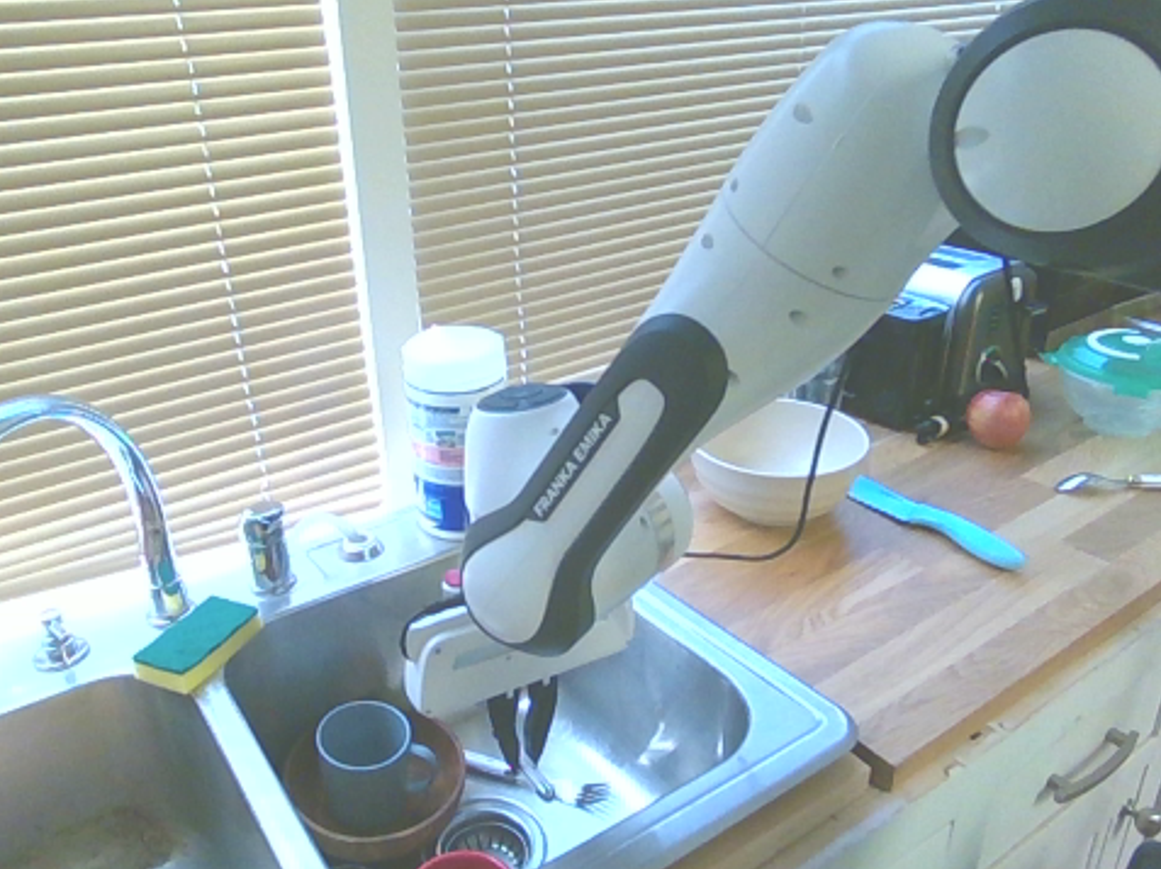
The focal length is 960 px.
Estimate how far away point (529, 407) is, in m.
0.689
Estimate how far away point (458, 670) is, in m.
0.755
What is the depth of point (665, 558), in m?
0.659
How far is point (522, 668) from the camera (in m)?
0.785
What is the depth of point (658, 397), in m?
0.513
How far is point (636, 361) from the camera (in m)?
0.518
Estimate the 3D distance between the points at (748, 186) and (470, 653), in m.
0.435
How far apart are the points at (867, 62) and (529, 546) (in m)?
0.317
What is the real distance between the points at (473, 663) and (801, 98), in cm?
48.8
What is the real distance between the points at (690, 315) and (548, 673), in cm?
40.1
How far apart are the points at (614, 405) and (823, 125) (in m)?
0.176
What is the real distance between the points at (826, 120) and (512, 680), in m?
0.508
